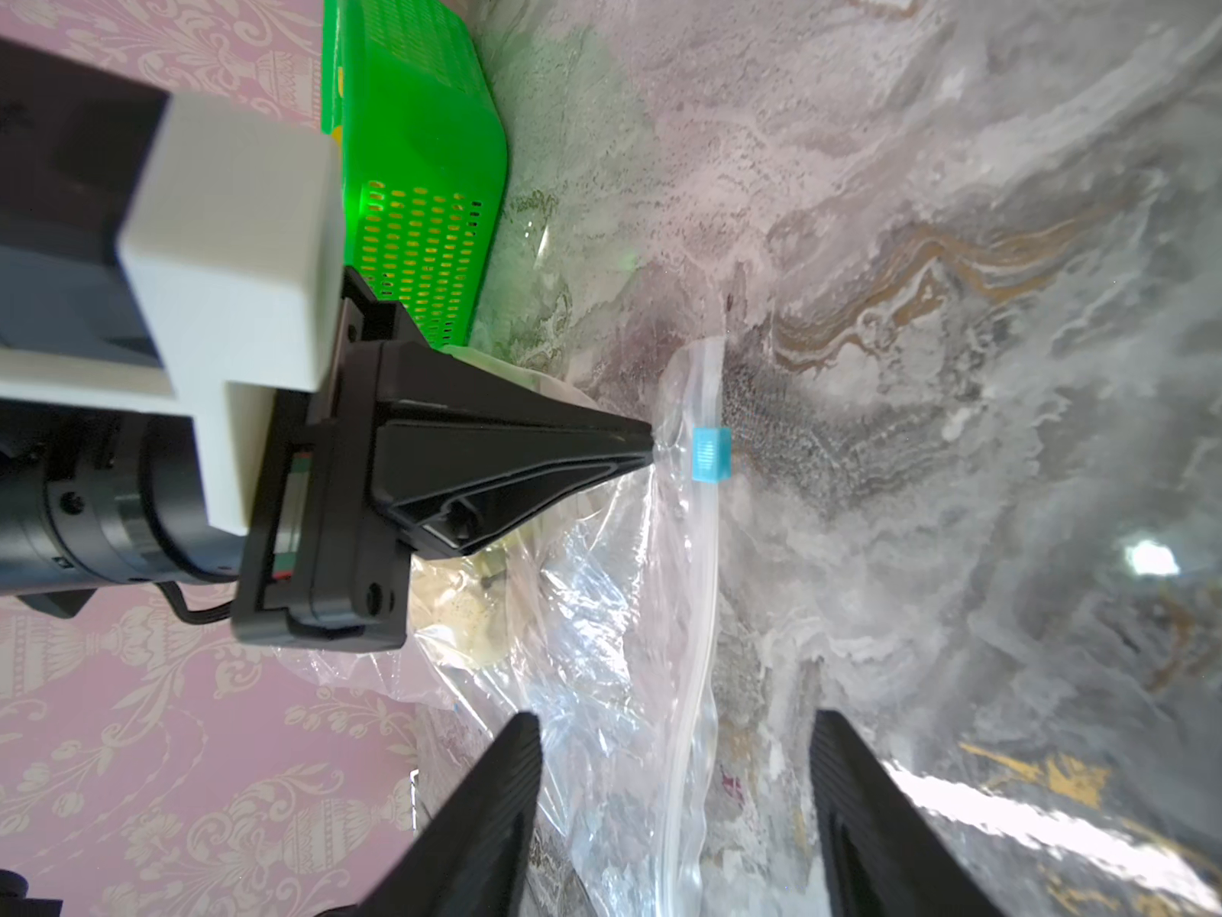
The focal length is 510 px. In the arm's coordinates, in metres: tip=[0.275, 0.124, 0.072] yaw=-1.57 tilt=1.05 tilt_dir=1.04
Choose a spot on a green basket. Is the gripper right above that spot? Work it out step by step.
Green basket: pixel (412, 119)
Going straight down, the gripper lands at: (880, 665)
Offset right in the picture: about -0.252 m
Offset up in the picture: about 0.225 m
Picture right, in the arm's axes = (cos(yaw), sin(yaw)) = (cos(-1.57), sin(-1.57)) = (0.001, -1.000)
Picture up, in the arm's axes = (-sin(yaw), cos(yaw)) = (1.000, 0.001)
Move = offset right * picture right + offset up * picture up = -0.252 * (0.001, -1.000) + 0.225 * (1.000, 0.001) = (0.225, 0.252) m
New position = tip + move = (0.275, 0.124) + (0.225, 0.252) = (0.500, 0.376) m
Distance to move = sqrt(0.225^2 + 0.252^2) = 0.338 m
Lined up (within 0.02 m)? 0.338 >= 0.02, so no
